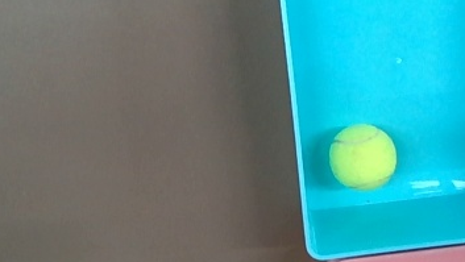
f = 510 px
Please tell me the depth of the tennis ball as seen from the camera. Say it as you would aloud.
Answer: forty-nine centimetres
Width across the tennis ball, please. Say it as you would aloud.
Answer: six centimetres
